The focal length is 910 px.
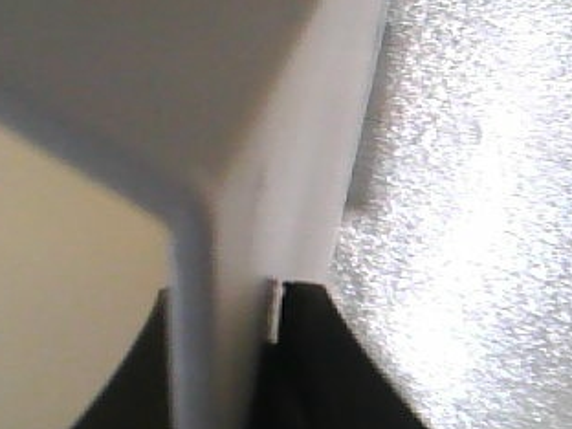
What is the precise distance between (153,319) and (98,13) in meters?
0.04

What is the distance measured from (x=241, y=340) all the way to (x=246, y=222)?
1.8 cm

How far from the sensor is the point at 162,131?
0.208ft

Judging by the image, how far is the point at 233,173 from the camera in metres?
0.07

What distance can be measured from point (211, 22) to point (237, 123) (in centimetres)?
1.5

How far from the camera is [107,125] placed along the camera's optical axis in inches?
2.43

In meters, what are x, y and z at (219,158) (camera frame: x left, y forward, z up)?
(0.005, 0.064, 0.004)

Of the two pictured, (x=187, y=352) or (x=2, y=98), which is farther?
(x=187, y=352)

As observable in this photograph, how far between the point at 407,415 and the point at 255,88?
34mm

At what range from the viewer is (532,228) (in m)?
0.60

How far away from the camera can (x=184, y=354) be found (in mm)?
84

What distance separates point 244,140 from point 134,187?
0.01 m

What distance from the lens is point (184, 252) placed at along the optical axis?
0.218 feet

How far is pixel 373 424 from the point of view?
0.280ft

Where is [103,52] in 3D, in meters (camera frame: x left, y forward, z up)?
(0.014, 0.070, 0.013)

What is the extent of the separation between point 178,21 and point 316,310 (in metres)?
0.04

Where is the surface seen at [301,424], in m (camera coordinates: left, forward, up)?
(-0.002, 0.092, -0.021)

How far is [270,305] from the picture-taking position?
0.11 m

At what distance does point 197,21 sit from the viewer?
0.259 feet

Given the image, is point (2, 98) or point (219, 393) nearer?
point (2, 98)
